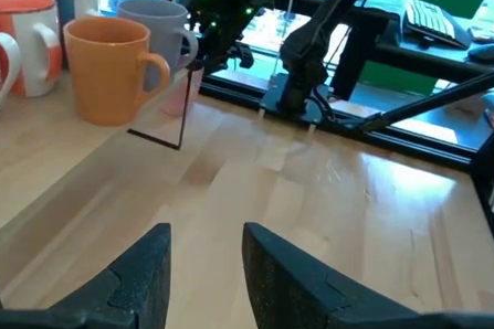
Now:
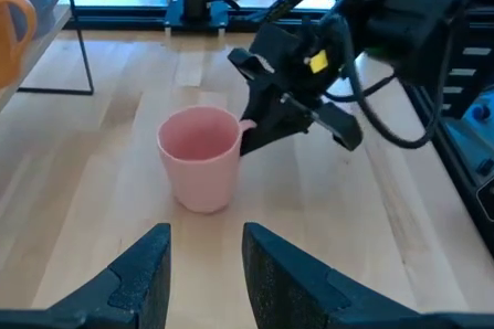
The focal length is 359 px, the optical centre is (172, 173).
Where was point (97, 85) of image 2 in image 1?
[185, 143]
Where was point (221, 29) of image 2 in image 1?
[312, 125]
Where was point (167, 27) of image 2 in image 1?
[262, 108]
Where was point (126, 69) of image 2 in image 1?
[215, 135]
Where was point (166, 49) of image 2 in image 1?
[255, 128]
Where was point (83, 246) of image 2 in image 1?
hidden
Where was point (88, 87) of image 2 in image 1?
[177, 142]
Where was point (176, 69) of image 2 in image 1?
[261, 149]
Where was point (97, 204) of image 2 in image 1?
hidden
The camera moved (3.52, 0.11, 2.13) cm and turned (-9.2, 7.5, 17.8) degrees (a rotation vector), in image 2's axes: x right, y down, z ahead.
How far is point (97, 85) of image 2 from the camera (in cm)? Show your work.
In image 1: (185, 143)
Lens distortion: small
Corrected for the turn = (185, 143) rotated by (9.2, -7.5, -17.8) degrees = (119, 89)
Disparity in x = 119 - 97 = 22 px
Pixels from centre = 119 - 172 = -53 px
Depth = (focal length · move right - pixels from centre · move ahead) / disparity = (359 · 3.52 - (-53) · 2.13) / 22 = (1263.68 - (-112.89)) / 22 = 1376.57 / 22 = 62.6 cm
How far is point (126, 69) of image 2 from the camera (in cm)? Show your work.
In image 1: (215, 135)
Lens distortion: small
Corrected for the turn = (215, 135) rotated by (9.2, -7.5, -17.8) degrees = (146, 72)
Disparity in x = 146 - 126 = 20 px
Pixels from centre = 146 - 172 = -26 px
Depth = (focal length · move right - pixels from centre · move ahead) / disparity = (359 · 3.52 - (-26) · 2.13) / 20 = (1263.68 - (-55.38)) / 20 = 1319.06 / 20 = 66.0 cm
